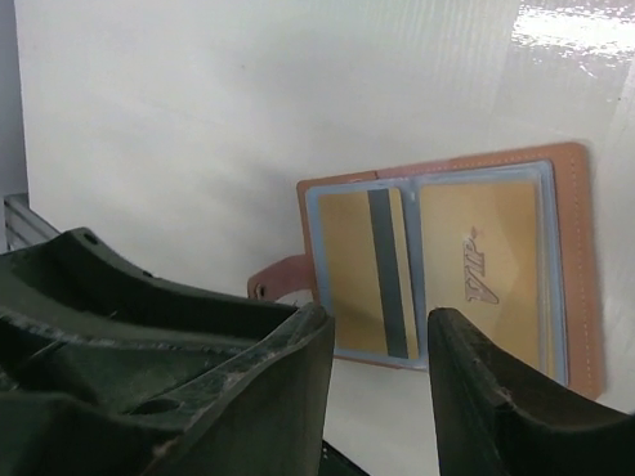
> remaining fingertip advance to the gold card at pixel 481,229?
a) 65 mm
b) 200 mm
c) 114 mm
a) 65 mm
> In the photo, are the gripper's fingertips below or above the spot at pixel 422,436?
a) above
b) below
a) above
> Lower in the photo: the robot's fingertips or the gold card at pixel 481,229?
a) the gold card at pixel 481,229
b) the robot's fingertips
b) the robot's fingertips
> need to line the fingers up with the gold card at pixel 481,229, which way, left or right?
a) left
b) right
b) right
